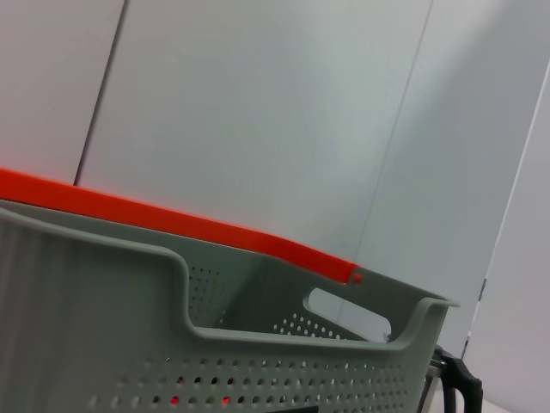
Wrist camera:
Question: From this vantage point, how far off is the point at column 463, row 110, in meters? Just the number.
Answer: 0.846

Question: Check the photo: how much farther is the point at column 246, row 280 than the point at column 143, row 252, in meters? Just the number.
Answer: 0.350

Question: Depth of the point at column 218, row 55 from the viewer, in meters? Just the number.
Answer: 0.540

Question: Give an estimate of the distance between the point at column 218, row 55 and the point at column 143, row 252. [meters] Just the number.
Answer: 0.353

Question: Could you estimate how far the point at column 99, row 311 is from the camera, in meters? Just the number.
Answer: 0.233

